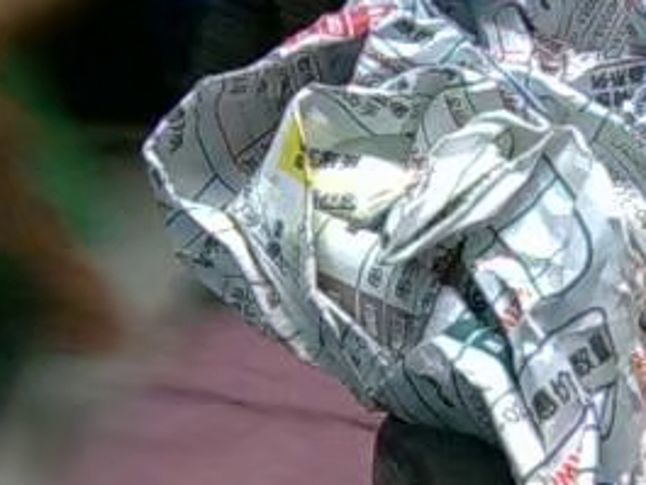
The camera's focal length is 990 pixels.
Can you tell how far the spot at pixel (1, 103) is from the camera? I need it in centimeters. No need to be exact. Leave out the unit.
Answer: 89
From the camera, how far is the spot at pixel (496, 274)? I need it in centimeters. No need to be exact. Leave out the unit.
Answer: 7
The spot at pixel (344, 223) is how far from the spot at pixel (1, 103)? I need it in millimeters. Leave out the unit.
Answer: 852
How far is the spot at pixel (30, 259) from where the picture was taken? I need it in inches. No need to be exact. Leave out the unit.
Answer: 40
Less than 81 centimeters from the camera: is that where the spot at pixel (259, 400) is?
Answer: yes
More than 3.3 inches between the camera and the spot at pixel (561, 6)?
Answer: yes
